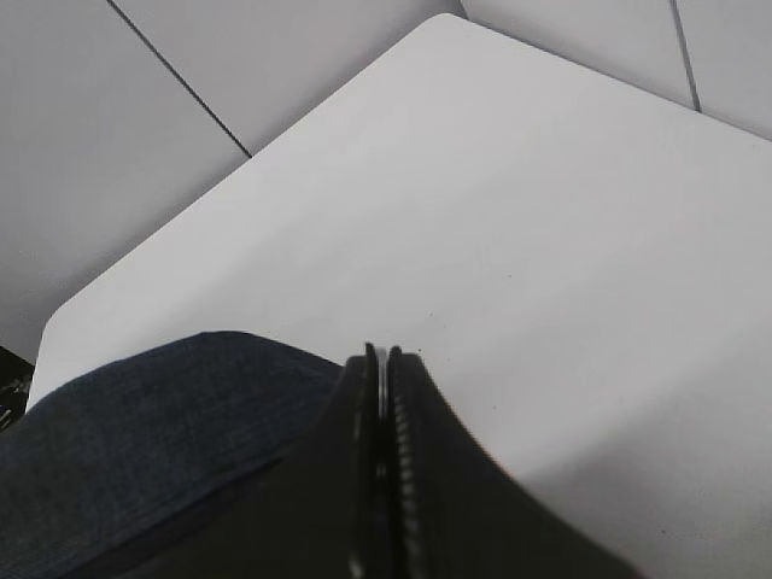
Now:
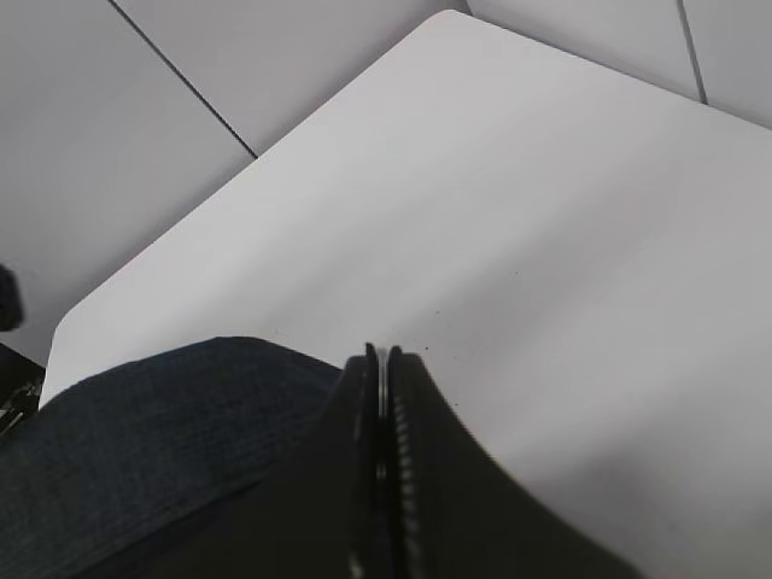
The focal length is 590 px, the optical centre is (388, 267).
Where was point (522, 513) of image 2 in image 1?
on the gripper
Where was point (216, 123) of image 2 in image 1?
[210, 122]
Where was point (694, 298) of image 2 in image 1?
[686, 304]
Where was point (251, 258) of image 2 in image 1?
[244, 258]
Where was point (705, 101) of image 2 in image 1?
[698, 109]
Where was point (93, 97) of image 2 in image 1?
[87, 93]
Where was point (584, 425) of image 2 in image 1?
[576, 429]
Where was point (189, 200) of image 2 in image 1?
[182, 199]
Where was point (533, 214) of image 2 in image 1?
[528, 218]
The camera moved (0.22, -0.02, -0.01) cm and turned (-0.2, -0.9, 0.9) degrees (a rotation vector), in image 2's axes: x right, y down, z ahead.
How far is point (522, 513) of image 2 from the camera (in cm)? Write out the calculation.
Same point in image 1: it moves with the camera, so can't triangulate
Depth by eye ≈ 6.8 cm
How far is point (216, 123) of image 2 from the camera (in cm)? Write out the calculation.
Same point in image 1: (210, 122)
Lens distortion: small
Without the rotation = (210, 122) rotated by (0.2, 0.9, -0.9) degrees = (218, 123)
Shift in x = 218 - 216 = 2 px, too small to triangulate
Depth by eye ≈ 68.7 cm
